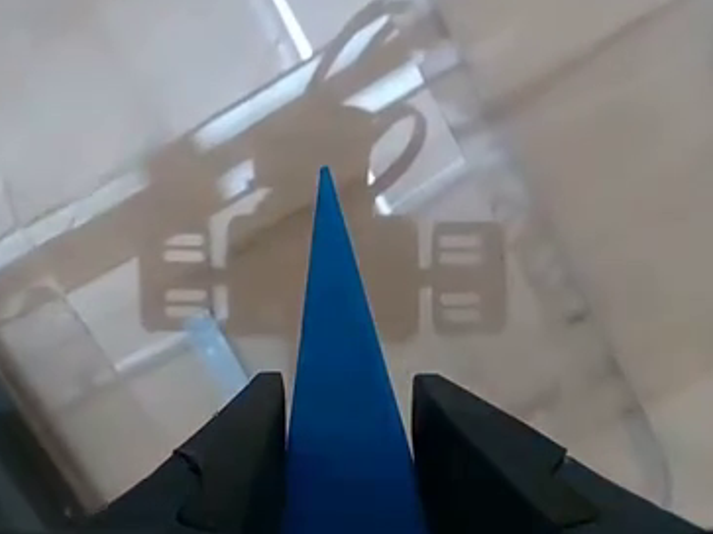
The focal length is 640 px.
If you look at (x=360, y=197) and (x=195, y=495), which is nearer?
(x=195, y=495)

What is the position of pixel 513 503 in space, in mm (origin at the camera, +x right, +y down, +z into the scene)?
(16, 25, 67)

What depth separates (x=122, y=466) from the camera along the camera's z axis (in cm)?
17.3

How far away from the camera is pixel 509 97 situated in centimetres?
16.8

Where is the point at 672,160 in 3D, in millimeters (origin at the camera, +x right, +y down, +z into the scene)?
(80, -27, 174)

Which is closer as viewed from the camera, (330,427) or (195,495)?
(195,495)

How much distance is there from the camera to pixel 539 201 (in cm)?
17.3

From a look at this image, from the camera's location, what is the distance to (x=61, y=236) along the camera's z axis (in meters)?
0.163

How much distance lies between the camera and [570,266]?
0.176m

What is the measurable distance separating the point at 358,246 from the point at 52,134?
0.085 meters

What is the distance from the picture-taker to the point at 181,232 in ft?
0.543

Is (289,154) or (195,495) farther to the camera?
(289,154)

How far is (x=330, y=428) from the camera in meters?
0.089

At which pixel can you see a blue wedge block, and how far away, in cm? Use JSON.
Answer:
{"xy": [338, 417], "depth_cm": 9.0}

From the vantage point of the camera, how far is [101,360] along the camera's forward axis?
0.169 m

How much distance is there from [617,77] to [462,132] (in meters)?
0.041

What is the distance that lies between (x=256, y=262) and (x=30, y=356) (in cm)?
6.9

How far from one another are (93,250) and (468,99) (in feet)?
0.344
